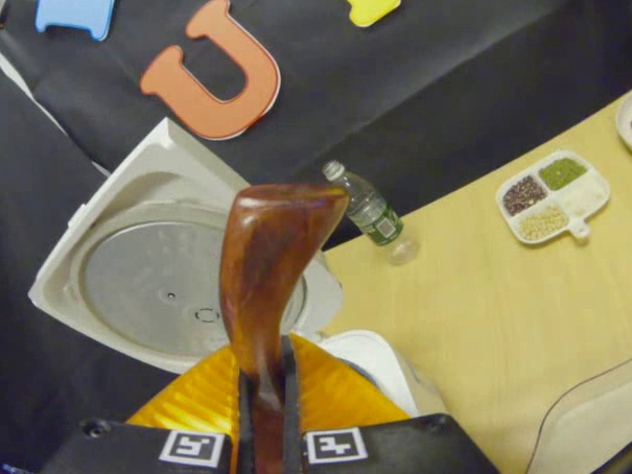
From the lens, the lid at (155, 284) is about 191 millimetres away.
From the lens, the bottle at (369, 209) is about 475 millimetres away.
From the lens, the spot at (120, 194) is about 149 millimetres away.
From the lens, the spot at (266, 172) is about 700 millimetres away.
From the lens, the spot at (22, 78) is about 545 millimetres away.
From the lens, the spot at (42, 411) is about 493 millimetres away.
